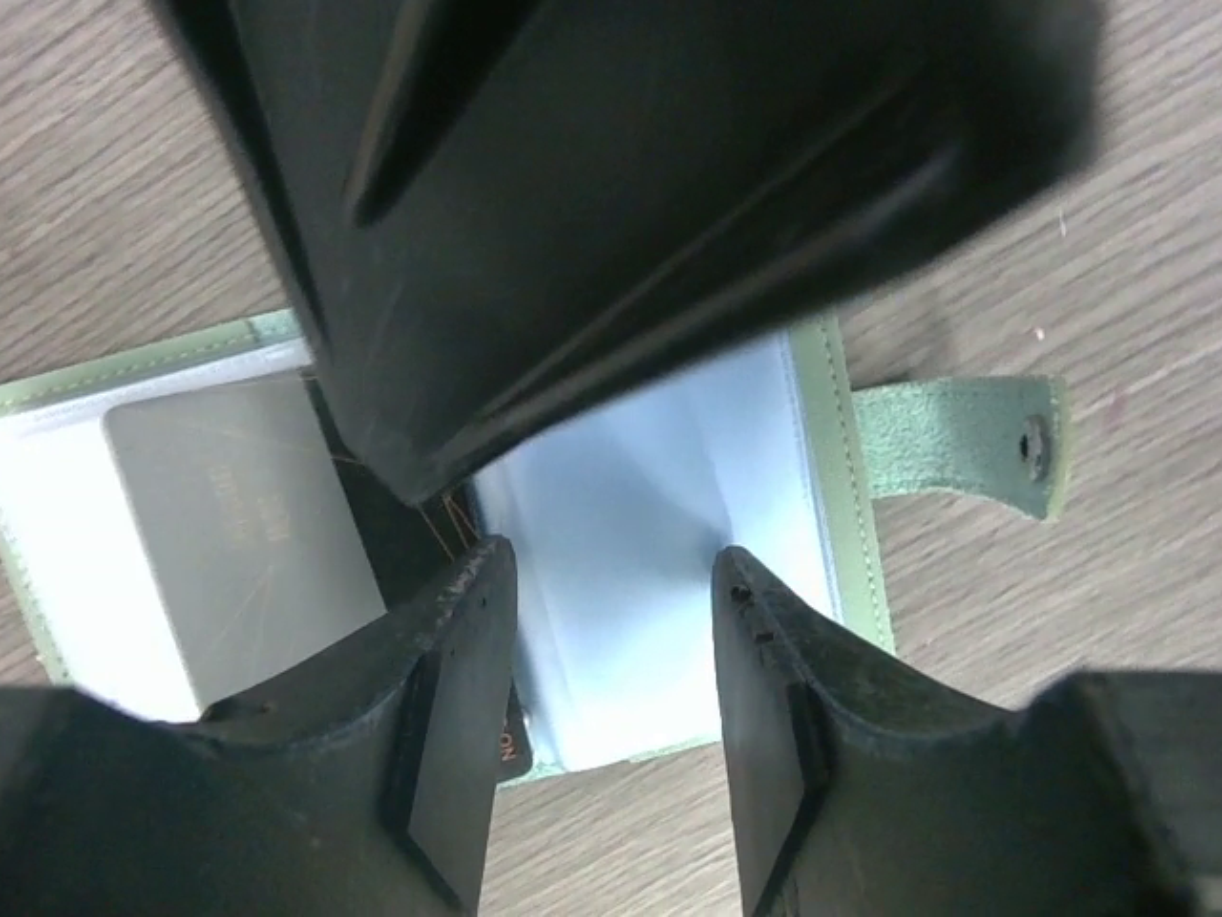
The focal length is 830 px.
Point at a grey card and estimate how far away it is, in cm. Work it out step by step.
Position in the image: (245, 520)
Endpoints: (149, 560), (342, 492)
Size in the image = sqrt((342 - 149)^2 + (560 - 492)^2) = 205 px
True size ≈ 3.5 cm
Depth = focal length * true size / size in the image = 830 * 3.5 / 205 = 14.2 cm
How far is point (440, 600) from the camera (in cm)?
11.2
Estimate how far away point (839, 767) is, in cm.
6.2
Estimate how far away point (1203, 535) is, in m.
0.166
